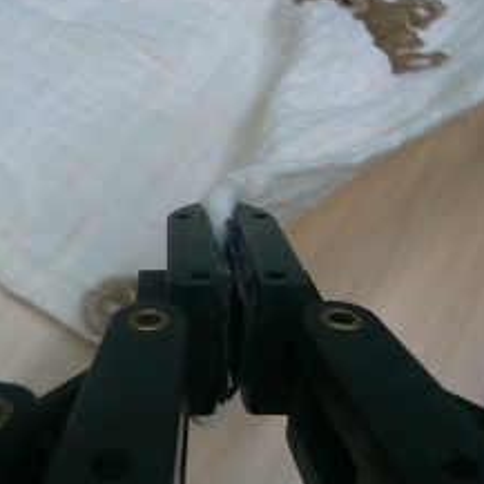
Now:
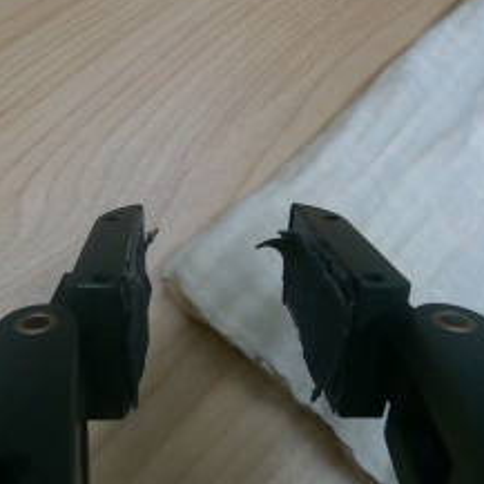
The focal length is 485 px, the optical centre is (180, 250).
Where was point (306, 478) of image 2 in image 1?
hidden
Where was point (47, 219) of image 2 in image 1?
out of view
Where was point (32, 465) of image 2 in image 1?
on the gripper
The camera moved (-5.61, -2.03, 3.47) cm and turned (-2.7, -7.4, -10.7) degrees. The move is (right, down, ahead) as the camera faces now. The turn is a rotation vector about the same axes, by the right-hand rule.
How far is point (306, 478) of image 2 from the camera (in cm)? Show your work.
In image 1: hidden, so can't triangulate
Depth by eye ≈ 11.3 cm
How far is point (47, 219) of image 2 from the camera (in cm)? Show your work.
In image 1: out of view, so can't triangulate
Depth by eye ≈ 13.5 cm
